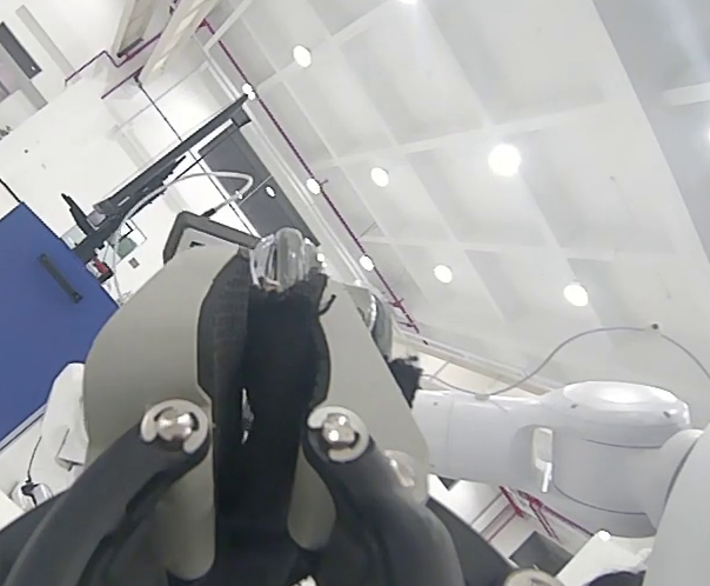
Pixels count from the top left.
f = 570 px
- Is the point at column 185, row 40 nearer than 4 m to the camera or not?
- no
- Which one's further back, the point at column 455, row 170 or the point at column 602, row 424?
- It's the point at column 455, row 170.
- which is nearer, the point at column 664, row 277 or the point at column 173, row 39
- The closer one is the point at column 664, row 277.
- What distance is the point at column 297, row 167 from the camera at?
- I'd say 6.71 m.
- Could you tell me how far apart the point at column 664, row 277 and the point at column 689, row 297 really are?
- 0.19 m
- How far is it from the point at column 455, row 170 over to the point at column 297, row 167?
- The distance is about 2.26 m.
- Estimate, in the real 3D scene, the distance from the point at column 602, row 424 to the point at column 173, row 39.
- Somewhere around 6.58 m.
